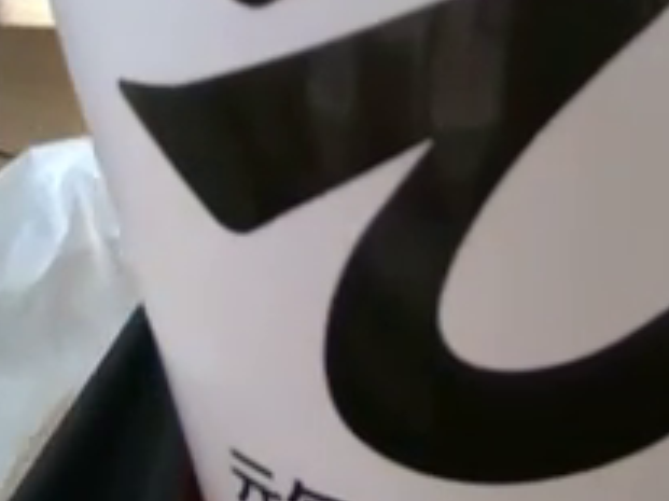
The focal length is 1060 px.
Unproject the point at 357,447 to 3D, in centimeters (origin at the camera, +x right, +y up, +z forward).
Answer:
(0.2, -1.3, 7.1)

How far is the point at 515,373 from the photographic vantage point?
0.07 m

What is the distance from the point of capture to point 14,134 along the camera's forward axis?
664 millimetres

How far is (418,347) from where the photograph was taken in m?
0.07

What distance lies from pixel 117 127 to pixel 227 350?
16mm

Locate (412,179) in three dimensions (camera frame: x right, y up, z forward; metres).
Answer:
(0.004, 0.004, 0.059)

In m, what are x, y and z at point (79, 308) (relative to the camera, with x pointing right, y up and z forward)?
(-0.098, -0.023, 0.424)

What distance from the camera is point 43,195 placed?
15.86 inches

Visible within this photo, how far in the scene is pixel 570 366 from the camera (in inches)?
2.51

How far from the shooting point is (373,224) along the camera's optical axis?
61 millimetres

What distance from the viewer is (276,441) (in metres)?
0.07

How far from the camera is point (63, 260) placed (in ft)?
1.35

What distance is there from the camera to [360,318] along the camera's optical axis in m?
0.07

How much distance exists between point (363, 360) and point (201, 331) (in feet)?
0.04

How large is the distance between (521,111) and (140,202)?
2.7 centimetres

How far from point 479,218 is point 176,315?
2.6 centimetres

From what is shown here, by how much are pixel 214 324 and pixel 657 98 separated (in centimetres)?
3.3
